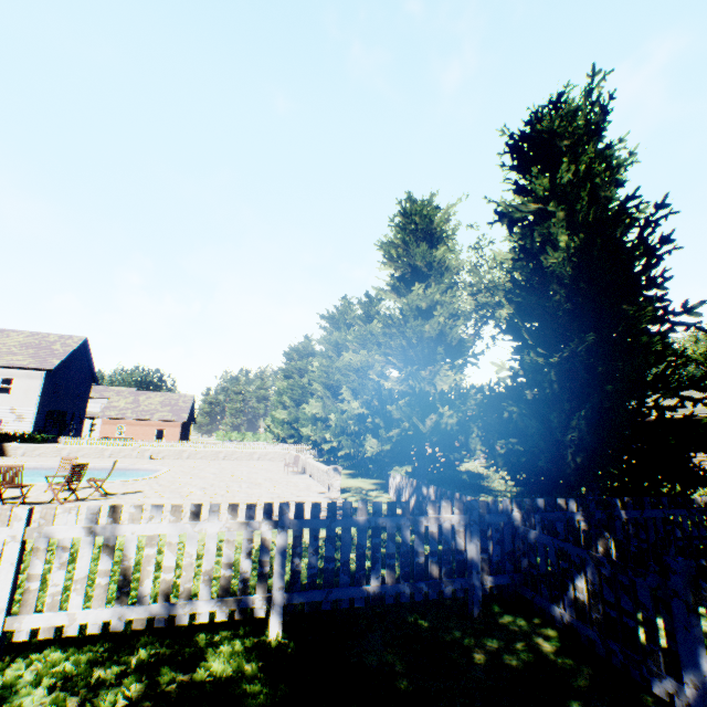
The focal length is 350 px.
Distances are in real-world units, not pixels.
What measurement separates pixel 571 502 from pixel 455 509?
2096 millimetres

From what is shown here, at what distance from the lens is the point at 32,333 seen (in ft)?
119

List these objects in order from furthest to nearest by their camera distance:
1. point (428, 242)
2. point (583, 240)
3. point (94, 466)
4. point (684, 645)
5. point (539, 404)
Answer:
1. point (94, 466)
2. point (428, 242)
3. point (539, 404)
4. point (583, 240)
5. point (684, 645)

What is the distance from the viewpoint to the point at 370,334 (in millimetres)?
20500

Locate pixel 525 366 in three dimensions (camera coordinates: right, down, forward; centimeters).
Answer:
(372, 28, 766)

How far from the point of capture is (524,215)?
34.8 feet

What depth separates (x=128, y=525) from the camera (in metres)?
3.87

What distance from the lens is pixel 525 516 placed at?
527 centimetres

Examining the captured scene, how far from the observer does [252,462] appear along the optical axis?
25.9 m

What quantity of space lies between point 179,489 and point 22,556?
10529mm

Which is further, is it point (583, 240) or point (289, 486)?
point (289, 486)

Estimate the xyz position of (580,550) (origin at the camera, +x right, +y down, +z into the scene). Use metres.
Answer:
(2.63, 2.29, 4.10)

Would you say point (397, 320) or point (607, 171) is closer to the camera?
point (607, 171)

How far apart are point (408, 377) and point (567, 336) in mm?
6412

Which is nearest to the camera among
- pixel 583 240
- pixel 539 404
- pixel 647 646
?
pixel 647 646

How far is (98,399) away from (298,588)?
73406mm

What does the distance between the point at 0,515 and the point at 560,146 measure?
43.5 ft

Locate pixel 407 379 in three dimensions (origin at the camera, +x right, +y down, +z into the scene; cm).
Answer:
(217, 105, 1433)

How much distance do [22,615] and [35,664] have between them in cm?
48

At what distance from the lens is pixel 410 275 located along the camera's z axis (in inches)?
626

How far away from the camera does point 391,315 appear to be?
1521 cm

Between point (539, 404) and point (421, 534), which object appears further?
point (539, 404)

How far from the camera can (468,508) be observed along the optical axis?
5031 millimetres
